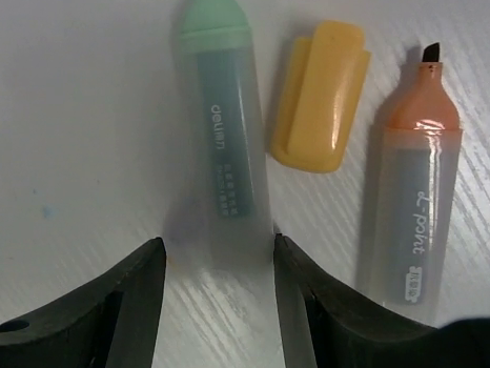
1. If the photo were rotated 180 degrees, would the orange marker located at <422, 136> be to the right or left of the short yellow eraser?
left
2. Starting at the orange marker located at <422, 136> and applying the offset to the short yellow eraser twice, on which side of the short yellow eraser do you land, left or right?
left
